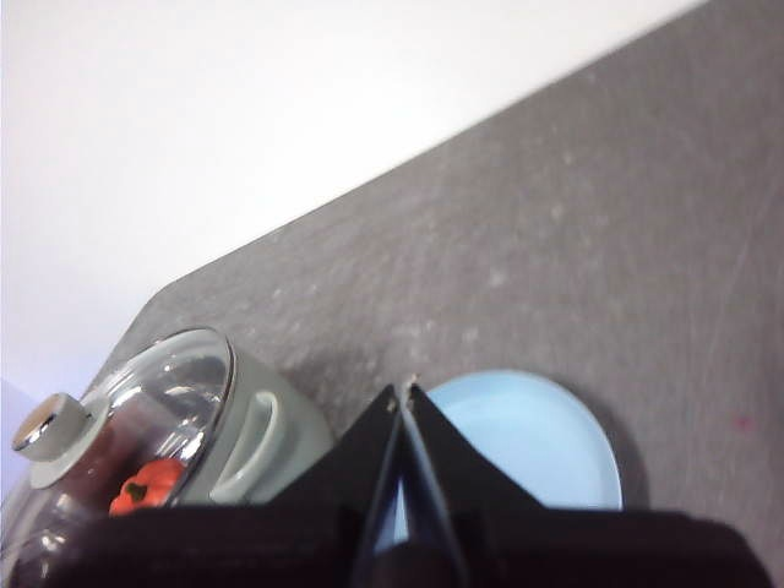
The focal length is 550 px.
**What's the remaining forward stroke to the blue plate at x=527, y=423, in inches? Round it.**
8 inches

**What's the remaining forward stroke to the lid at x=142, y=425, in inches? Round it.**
12 inches

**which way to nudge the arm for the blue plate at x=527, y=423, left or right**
right

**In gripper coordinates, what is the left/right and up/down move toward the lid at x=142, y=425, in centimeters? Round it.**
left: 23 centimeters, down: 22 centimeters

